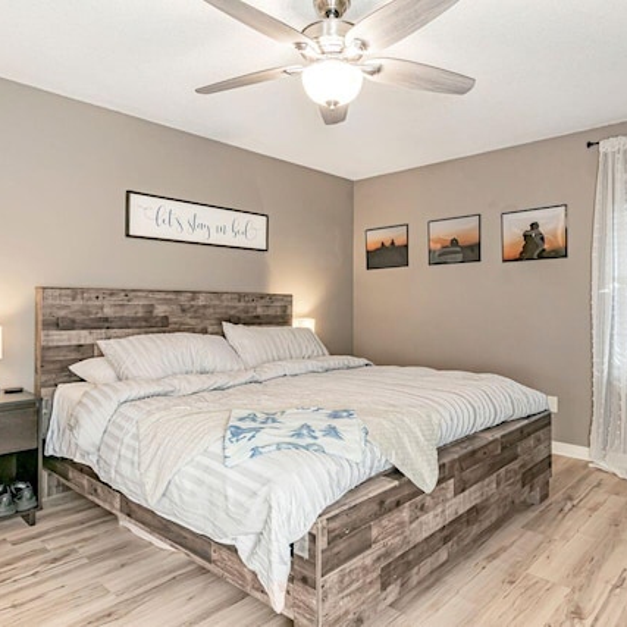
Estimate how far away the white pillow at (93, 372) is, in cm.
312.3
